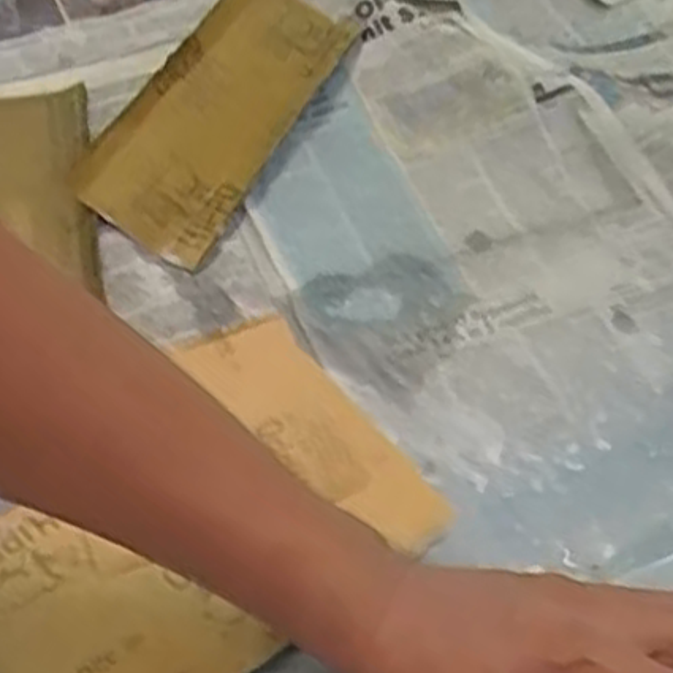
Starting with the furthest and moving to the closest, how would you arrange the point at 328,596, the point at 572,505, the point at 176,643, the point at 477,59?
the point at 477,59 → the point at 572,505 → the point at 176,643 → the point at 328,596

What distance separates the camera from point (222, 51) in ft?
2.18

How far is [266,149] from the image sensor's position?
0.64 metres

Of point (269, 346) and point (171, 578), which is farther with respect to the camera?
point (269, 346)

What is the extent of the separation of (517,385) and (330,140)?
0.668 ft

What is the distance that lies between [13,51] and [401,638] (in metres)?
0.45

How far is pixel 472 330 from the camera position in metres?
0.60

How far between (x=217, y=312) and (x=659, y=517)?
26.2 cm

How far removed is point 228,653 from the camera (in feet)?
1.52

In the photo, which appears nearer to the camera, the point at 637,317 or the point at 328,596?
the point at 328,596

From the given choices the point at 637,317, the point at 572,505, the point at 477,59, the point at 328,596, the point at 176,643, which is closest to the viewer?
the point at 328,596

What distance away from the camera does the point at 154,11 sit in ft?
2.28

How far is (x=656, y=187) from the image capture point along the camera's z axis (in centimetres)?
65.9

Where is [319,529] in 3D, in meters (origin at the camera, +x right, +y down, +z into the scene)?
(-0.007, 0.075, 0.406)

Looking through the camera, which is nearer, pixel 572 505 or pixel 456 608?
pixel 456 608

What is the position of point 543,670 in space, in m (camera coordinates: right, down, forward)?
(0.077, 0.124, 0.384)

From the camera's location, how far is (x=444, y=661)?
0.39 metres

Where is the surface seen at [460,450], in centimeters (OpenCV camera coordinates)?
(6.6, 6.1, 56.2)

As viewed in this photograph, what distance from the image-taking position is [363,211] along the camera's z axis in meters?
0.64

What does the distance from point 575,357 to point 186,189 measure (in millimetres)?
247

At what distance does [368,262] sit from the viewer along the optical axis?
0.62 meters

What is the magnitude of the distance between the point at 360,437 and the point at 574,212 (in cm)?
20.9

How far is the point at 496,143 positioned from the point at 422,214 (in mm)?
71
